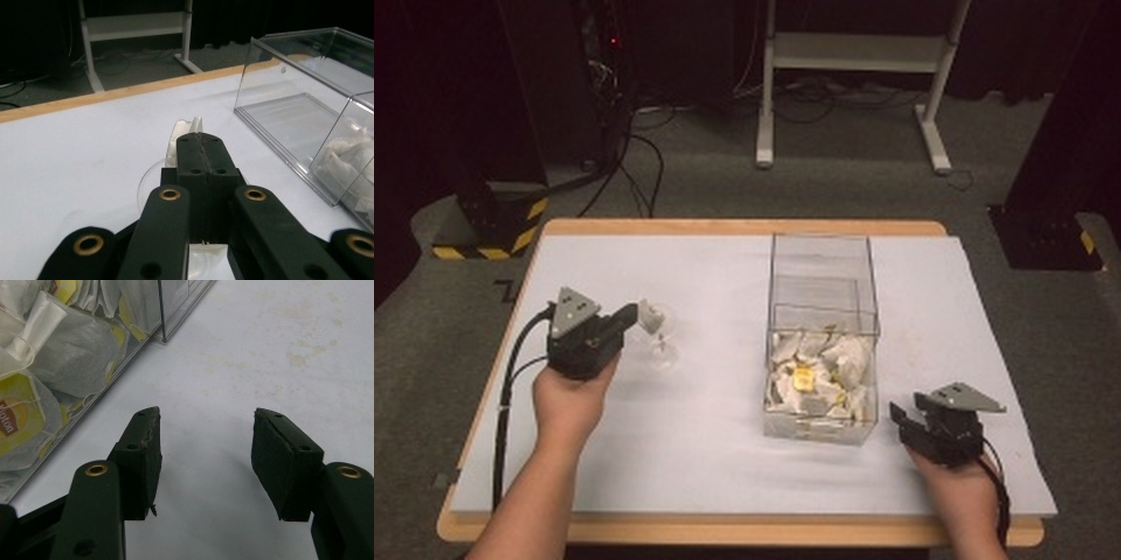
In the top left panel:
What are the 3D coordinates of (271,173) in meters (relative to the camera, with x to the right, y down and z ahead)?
(0.099, 0.039, 0.304)

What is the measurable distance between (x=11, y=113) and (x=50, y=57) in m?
1.272

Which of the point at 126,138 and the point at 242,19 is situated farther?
the point at 242,19

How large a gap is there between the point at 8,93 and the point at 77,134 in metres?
1.564

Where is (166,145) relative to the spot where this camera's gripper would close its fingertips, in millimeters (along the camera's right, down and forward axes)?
(-29, -1, 212)

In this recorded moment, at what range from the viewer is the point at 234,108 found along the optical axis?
0.386 meters

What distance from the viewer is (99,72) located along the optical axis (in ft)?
5.920

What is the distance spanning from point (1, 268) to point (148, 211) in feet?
0.707

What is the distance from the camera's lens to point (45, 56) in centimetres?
142.2

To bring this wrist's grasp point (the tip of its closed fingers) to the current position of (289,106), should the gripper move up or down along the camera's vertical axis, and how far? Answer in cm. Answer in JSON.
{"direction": "up", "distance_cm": 4.5}

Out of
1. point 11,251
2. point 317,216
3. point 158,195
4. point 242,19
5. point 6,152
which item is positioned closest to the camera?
point 158,195

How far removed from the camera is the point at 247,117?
36.3 centimetres

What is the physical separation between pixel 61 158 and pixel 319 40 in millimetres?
384

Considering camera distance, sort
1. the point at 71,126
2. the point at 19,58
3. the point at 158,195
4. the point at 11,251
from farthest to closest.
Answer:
the point at 19,58 → the point at 71,126 → the point at 11,251 → the point at 158,195

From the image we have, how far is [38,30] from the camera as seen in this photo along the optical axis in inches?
51.35

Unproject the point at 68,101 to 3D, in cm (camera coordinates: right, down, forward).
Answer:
(-19.4, -6.2, 40.3)

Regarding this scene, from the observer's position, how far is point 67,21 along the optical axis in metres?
1.593

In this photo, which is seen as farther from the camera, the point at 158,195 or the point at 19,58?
the point at 19,58

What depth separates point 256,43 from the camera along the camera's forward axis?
1.023ft

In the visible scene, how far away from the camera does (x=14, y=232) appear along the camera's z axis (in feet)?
0.726

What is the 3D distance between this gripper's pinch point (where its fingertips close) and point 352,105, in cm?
18.4

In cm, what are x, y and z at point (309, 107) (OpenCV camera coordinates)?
(12.5, -3.3, 26.8)

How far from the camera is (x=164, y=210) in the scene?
2.52 inches

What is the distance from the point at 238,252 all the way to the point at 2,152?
322 mm

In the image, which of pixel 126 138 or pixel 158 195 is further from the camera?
pixel 126 138

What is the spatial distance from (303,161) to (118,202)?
0.681 ft

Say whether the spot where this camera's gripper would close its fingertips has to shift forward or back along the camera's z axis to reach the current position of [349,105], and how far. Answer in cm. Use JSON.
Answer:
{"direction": "forward", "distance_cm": 11.5}
